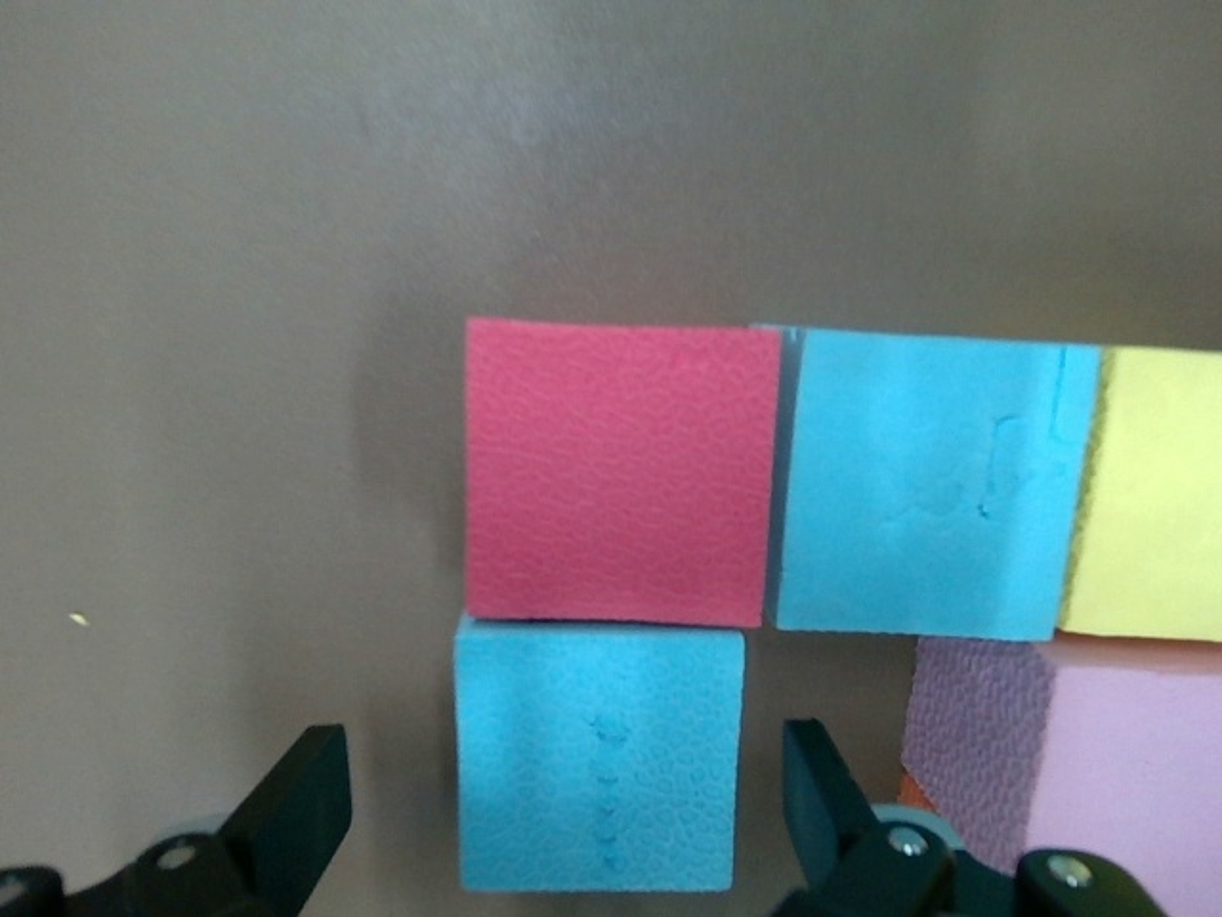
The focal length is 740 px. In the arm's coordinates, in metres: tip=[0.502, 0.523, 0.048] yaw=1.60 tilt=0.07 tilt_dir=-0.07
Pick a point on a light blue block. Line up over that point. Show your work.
Light blue block: pixel (598, 755)
Where the gripper would land: (566, 730)
Error right in the picture ≈ 0.008 m
Error up in the picture ≈ 0.002 m
Picture right, in the arm's axes = (cos(yaw), sin(yaw)) = (cos(1.60), sin(1.60)) = (-0.029, 1.000)
Picture up, in the arm's axes = (-sin(yaw), cos(yaw)) = (-1.000, -0.029)
Move = error right × picture right + error up × picture up = 0.008 × (-0.029, 1.000) + 0.002 × (-1.000, -0.029) = (-0.002, 0.008) m
New position = tip + move = (0.502, 0.523) + (-0.002, 0.008) = (0.500, 0.531) m
Distance to move = √((-0.002)² + 0.008²) = 0.008 m
Lined up to begin with (within 0.02 m)? 0.008 < 0.02, so yes
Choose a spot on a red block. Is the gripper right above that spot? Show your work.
Red block: pixel (623, 476)
Where the gripper would land: (566, 730)
Error right in the picture ≈ 0.014 m
Error up in the picture ≈ 0.060 m
Picture right, in the arm's axes = (cos(yaw), sin(yaw)) = (cos(1.60), sin(1.60)) = (-0.029, 1.000)
Picture up, in the arm's axes = (-sin(yaw), cos(yaw)) = (-1.000, -0.029)
Move = error right × picture right + error up × picture up = 0.014 × (-0.029, 1.000) + 0.060 × (-1.000, -0.029) = (-0.060, 0.012) m
New position = tip + move = (0.502, 0.523) + (-0.060, 0.012) = (0.442, 0.535) m
Distance to move = √((-0.060)² + 0.012²) = 0.061 m
Lined up (within 0.02 m)? 0.061 ≥ 0.02, so no
